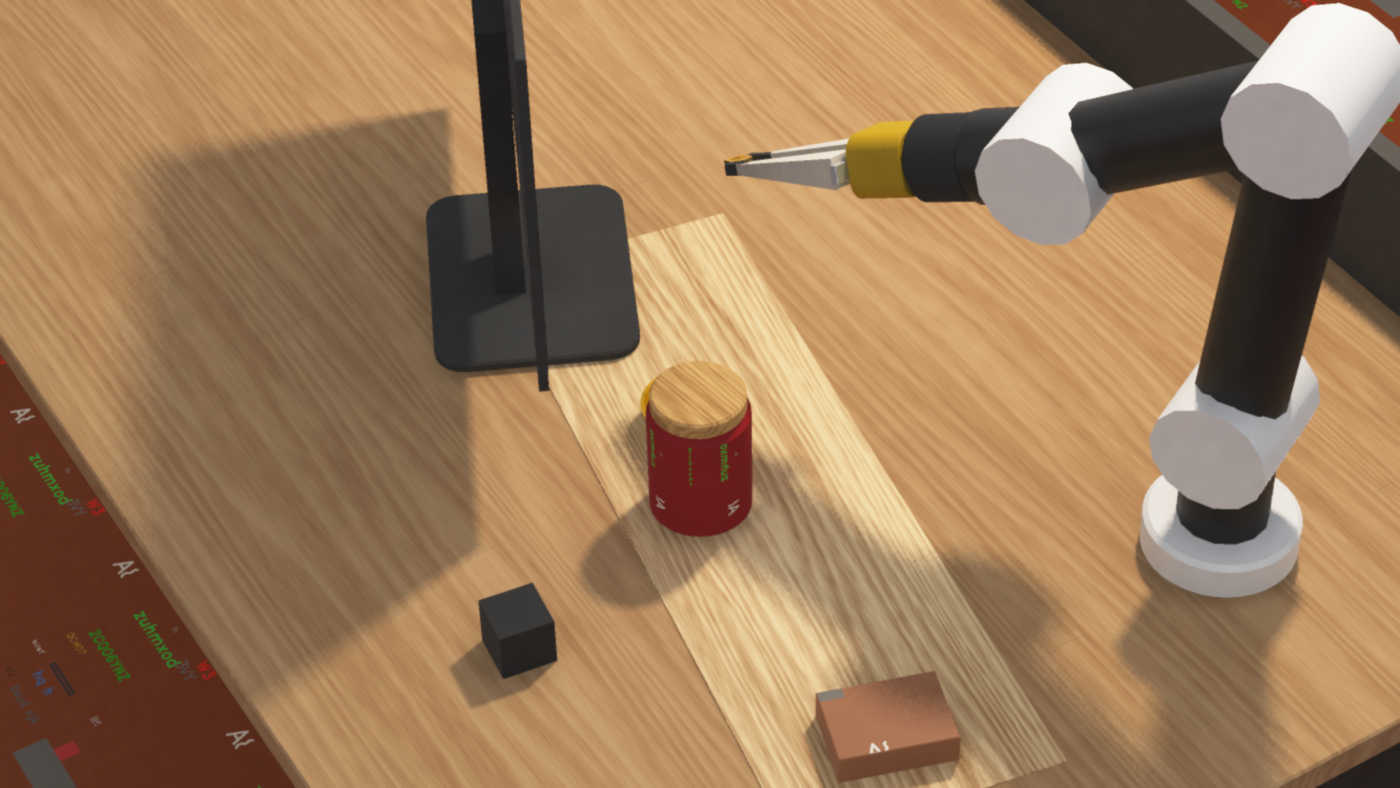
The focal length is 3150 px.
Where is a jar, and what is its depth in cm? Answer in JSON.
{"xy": [699, 449], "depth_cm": 236.5}
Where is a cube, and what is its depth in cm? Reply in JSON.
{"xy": [518, 630], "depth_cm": 231.3}
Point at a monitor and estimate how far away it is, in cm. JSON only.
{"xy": [494, 250], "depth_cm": 259.9}
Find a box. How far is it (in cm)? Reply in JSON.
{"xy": [887, 726], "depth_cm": 225.9}
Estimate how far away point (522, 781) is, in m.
2.264
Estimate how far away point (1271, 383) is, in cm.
225.8
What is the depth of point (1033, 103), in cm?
225.8
